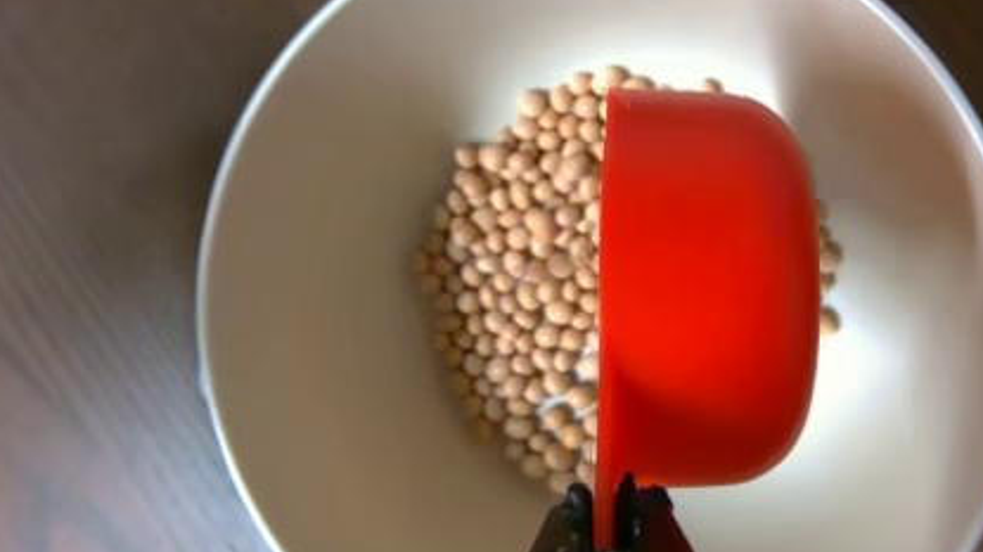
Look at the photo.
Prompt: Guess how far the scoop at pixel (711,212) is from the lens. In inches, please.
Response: 3.9 inches

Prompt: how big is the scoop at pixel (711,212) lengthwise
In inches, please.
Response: 2.1 inches

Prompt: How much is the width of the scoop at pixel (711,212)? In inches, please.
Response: 1.1 inches

